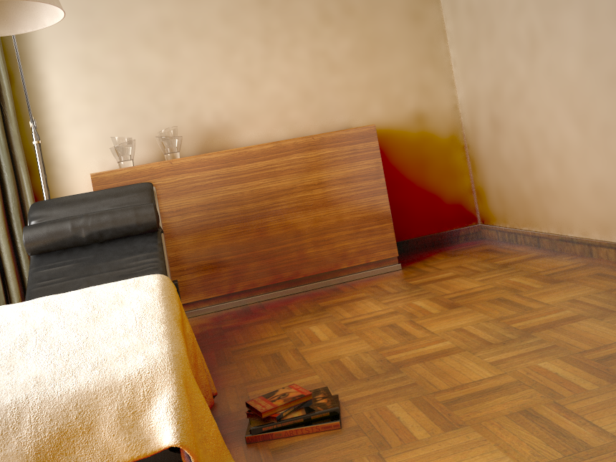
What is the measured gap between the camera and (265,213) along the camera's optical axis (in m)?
3.68

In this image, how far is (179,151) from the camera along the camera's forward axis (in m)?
3.68

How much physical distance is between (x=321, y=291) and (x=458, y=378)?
1.66 metres

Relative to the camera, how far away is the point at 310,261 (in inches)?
148

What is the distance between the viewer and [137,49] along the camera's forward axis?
12.6 feet

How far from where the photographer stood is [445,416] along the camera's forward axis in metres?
1.85

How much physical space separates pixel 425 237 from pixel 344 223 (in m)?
0.84

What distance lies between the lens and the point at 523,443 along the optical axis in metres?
1.63

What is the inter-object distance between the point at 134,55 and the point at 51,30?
0.51 meters

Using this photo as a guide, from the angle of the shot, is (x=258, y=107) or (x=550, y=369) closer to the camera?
(x=550, y=369)

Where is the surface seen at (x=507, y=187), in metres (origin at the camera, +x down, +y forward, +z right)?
(-0.28, 4.01, 1.26)

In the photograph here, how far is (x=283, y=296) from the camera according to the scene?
147 inches

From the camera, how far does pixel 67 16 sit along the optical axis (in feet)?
12.3

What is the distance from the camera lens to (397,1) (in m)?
4.21

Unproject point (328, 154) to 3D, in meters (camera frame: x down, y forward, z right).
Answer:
(-0.45, 3.73, 0.12)

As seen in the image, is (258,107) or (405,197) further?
(405,197)

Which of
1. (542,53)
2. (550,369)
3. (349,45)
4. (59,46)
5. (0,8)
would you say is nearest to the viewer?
(550,369)

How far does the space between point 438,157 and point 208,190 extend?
1.68 meters

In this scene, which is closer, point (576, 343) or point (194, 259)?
point (576, 343)

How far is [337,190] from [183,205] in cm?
91

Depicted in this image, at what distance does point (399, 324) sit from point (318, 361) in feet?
1.54

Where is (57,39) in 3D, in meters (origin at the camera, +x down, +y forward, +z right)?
(-1.17, 3.75, -1.53)

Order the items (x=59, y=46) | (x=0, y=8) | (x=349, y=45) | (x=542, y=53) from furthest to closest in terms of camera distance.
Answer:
(x=349, y=45) → (x=59, y=46) → (x=542, y=53) → (x=0, y=8)
